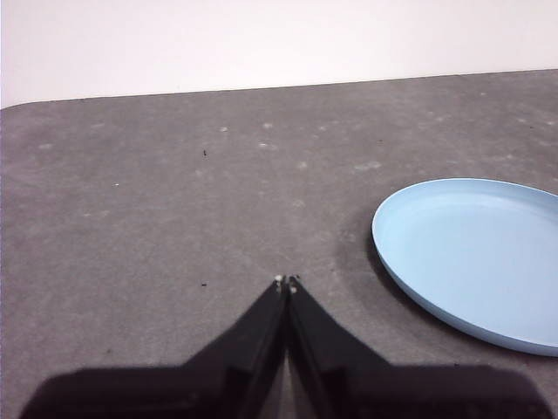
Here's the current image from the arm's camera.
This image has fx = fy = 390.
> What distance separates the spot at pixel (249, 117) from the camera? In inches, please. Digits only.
24.2
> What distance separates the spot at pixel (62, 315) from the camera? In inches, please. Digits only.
10.9
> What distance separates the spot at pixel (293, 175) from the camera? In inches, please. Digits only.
17.8
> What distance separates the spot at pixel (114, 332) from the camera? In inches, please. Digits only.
10.4
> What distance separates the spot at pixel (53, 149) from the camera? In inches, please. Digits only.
20.2
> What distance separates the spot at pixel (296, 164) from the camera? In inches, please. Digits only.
18.8
